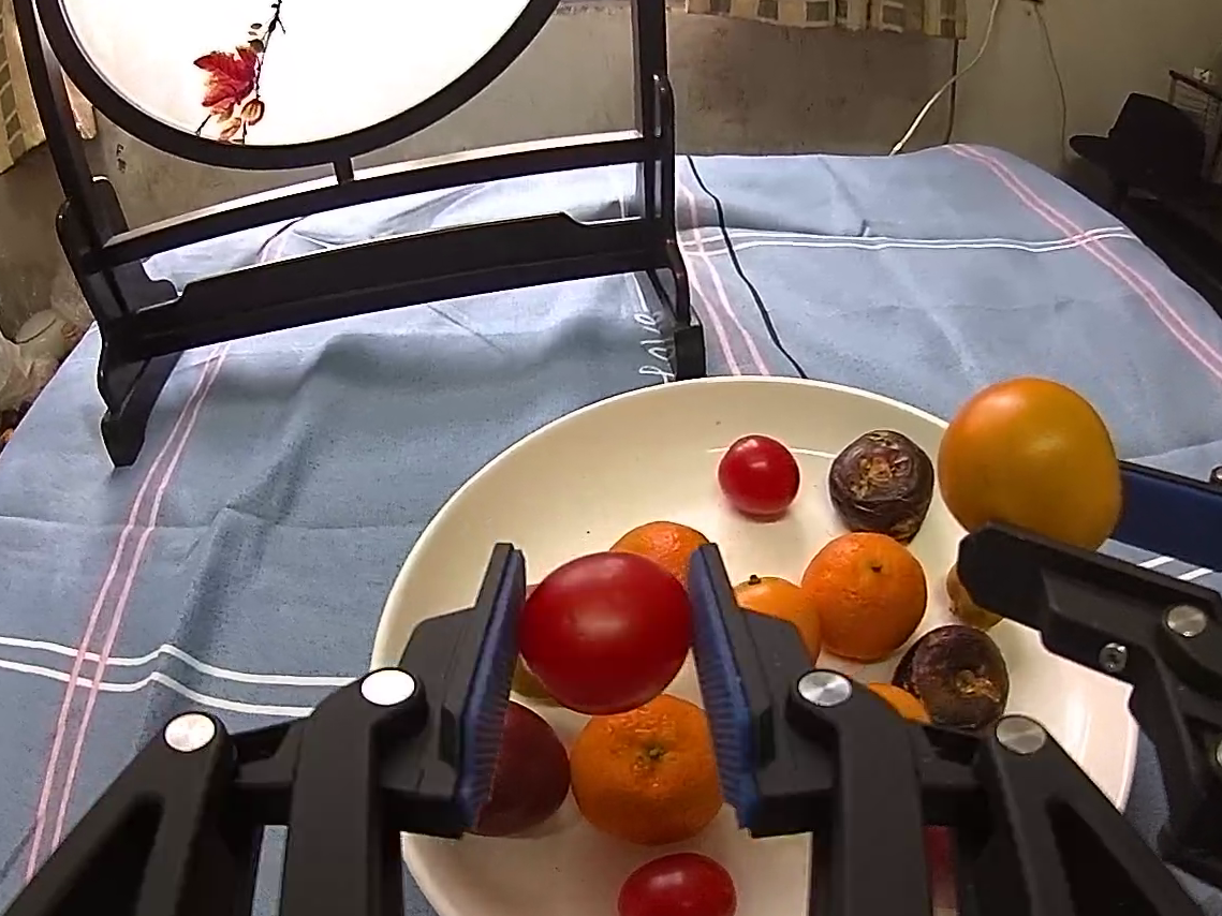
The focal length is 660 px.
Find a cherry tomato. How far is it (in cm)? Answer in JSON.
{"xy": [759, 473], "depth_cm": 24.5}
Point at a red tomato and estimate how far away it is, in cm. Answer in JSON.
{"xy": [680, 899], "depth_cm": 13.0}
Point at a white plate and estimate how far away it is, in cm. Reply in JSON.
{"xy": [532, 904], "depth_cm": 14.3}
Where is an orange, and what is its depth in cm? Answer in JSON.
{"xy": [866, 585], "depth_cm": 19.2}
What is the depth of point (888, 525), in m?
0.230
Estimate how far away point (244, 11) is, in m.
0.249
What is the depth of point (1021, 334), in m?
0.355
